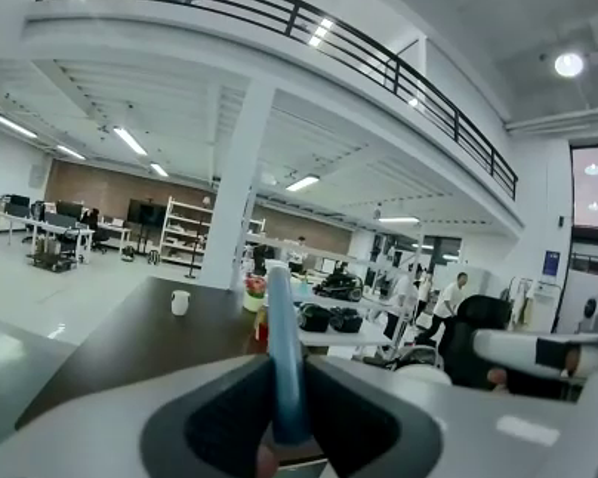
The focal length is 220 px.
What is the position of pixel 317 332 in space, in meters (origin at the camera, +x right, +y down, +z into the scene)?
(0.196, 0.957, 2.180)

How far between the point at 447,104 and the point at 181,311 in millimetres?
3854

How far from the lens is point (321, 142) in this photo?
9.457 ft

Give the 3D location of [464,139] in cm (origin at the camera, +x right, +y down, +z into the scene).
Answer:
(244.8, -149.1, 279.5)

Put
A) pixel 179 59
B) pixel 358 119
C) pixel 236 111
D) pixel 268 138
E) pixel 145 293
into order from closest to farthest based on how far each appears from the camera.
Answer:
pixel 145 293, pixel 179 59, pixel 358 119, pixel 236 111, pixel 268 138

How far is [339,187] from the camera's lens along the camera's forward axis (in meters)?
4.668

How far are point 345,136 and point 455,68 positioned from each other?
2.744 m

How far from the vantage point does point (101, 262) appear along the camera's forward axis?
12.808ft

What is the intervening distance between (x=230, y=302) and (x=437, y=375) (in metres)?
1.046

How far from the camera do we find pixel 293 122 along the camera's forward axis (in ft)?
8.209

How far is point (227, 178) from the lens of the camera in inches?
58.76

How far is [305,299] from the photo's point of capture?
188.8cm

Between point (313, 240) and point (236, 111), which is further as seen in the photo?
point (313, 240)

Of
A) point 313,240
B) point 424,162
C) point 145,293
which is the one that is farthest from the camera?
point 313,240

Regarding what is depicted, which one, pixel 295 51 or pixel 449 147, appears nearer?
pixel 295 51

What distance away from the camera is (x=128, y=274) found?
3.783 meters

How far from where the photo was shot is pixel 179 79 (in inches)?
73.88

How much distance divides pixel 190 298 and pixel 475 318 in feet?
4.904

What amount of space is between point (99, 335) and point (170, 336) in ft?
0.772

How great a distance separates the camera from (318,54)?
5.132ft

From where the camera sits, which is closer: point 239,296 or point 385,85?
point 239,296

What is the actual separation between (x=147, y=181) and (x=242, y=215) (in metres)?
5.374

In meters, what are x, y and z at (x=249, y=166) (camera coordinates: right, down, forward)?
(-0.350, -0.522, 1.541)
